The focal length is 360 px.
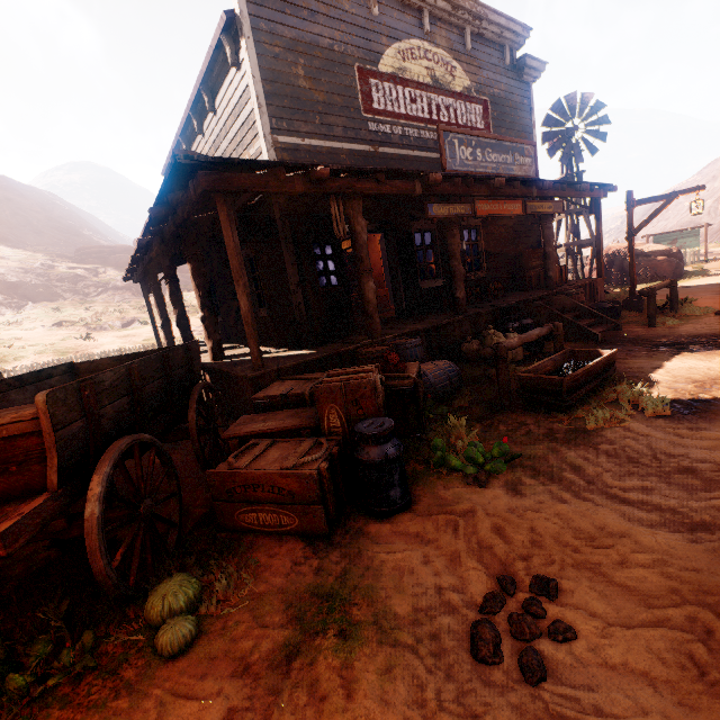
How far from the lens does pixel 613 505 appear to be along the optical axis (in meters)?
2.75

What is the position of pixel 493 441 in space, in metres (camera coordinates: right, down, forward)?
(1.51, 0.92, 4.08)

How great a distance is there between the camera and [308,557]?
108 inches

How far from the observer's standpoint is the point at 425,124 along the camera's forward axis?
30.7ft

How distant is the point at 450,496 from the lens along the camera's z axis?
10.5ft

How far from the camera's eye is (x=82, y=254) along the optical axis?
4597cm

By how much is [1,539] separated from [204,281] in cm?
574

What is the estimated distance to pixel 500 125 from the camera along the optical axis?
11.2 m

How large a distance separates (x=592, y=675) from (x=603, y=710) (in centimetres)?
15

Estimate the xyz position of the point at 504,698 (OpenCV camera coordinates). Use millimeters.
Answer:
(657, 1537, 1637)

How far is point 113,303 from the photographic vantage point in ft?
120

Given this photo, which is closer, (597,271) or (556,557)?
(556,557)

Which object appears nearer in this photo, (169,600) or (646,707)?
(646,707)

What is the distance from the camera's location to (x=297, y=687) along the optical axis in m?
1.83

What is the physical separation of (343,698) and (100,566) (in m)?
1.60

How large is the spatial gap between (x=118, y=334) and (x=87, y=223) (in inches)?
2222

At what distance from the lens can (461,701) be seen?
65.4 inches

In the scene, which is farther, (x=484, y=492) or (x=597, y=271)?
(x=597, y=271)

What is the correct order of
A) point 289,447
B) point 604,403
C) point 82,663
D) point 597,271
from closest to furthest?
point 82,663 < point 289,447 < point 604,403 < point 597,271

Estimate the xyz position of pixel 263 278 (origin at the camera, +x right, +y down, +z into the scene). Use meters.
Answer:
(-2.29, -1.94, 8.57)

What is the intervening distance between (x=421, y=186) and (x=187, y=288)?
4287 centimetres

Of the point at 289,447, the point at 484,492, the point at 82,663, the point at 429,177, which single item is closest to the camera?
the point at 82,663

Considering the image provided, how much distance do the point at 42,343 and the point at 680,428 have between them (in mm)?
30945
